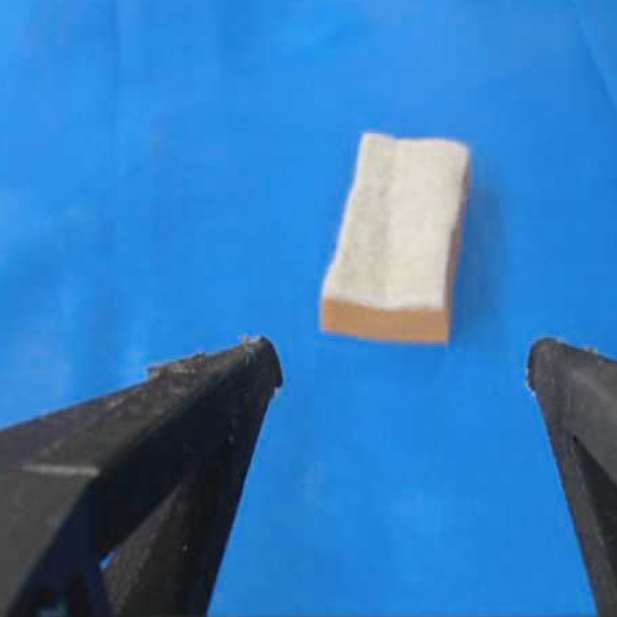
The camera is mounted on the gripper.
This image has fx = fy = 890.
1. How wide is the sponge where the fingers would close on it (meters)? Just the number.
0.055
